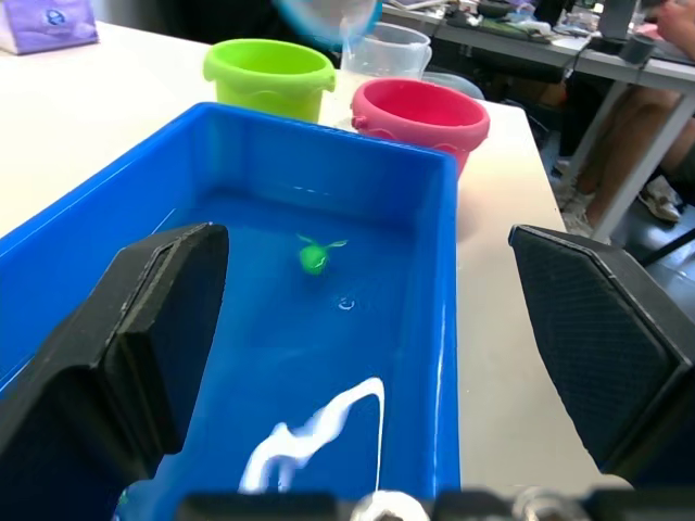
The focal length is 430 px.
Find the depth of pixel (447, 162).
A. 0.290 meters B. 0.162 meters C. 0.090 meters D. 0.050 meters
A
how far away is pixel (608, 330) from pixel (594, 34)
A. 0.898 meters B. 1.385 meters
B
Determine the distance from pixel (74, 51) to pixel (252, 446).
A. 1.374 meters B. 0.644 meters
B
What's the depth to pixel (161, 271)?
A. 0.066 meters B. 0.234 meters C. 0.153 meters D. 0.101 meters
A
What is the distance between pixel (447, 162) and pixel (447, 465), measured point to point?
A. 0.139 meters B. 0.208 meters C. 0.465 meters D. 0.311 meters
B
